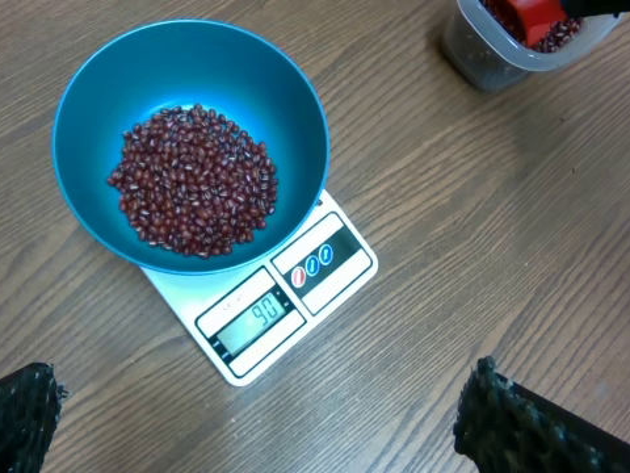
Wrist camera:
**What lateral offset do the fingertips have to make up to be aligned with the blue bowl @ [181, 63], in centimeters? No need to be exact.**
Left by 6cm.

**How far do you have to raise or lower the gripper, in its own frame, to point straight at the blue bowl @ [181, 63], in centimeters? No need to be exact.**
Up by 5cm.

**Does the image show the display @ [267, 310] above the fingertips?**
Yes.

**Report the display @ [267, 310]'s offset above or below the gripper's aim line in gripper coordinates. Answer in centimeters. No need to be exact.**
Down by 12cm.

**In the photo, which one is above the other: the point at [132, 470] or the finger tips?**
The finger tips.

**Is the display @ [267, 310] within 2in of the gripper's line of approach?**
No.

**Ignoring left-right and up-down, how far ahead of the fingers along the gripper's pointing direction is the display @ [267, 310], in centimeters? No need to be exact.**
~20cm.

